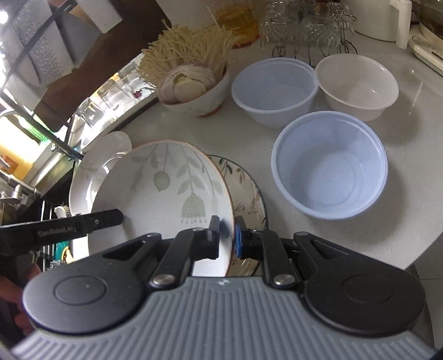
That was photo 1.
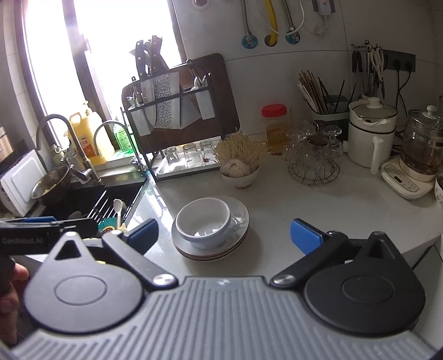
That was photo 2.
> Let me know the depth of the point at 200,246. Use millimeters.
400 mm
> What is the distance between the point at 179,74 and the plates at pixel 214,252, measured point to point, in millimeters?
490 mm
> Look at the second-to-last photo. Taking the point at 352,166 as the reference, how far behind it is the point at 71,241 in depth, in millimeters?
110 mm
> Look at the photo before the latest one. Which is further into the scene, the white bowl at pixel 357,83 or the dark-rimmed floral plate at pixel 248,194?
the white bowl
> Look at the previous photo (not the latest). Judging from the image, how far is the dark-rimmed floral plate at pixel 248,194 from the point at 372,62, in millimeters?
263 mm
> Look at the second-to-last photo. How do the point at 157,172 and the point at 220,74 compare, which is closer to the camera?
the point at 157,172
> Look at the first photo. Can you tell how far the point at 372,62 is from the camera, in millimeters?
208 mm
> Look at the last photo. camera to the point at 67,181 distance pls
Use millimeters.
845 mm
